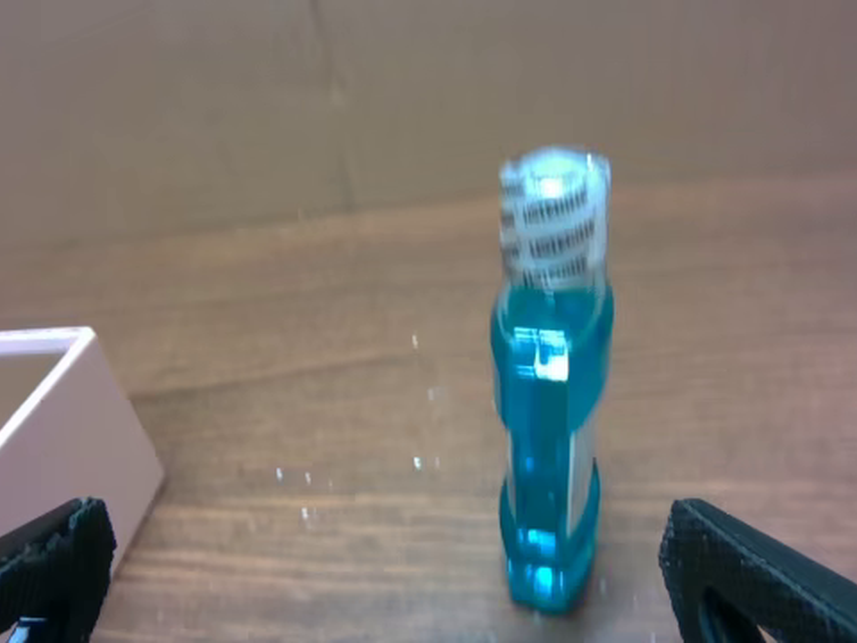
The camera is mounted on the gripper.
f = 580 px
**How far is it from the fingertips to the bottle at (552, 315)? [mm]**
99 mm

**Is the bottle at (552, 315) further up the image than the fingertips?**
yes

